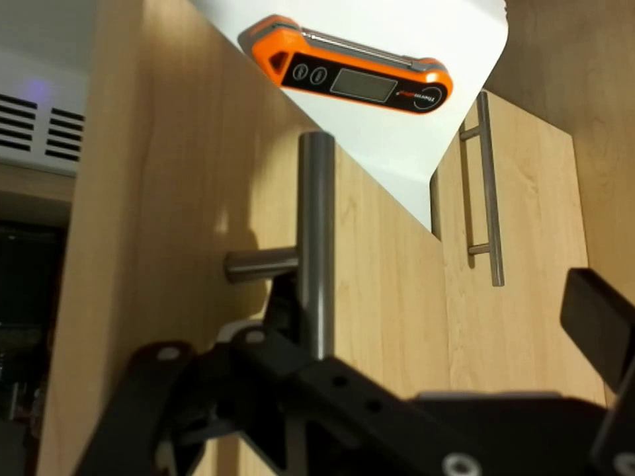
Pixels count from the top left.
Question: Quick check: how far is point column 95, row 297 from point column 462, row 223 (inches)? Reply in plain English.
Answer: ~17.0 in

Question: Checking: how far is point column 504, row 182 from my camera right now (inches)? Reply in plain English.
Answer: I'd estimate 21.9 in.

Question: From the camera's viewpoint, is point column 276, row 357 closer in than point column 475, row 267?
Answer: yep

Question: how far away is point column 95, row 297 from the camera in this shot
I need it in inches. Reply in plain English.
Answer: Approximately 4.5 in.

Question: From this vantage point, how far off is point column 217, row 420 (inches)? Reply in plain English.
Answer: Roughly 4.5 in.

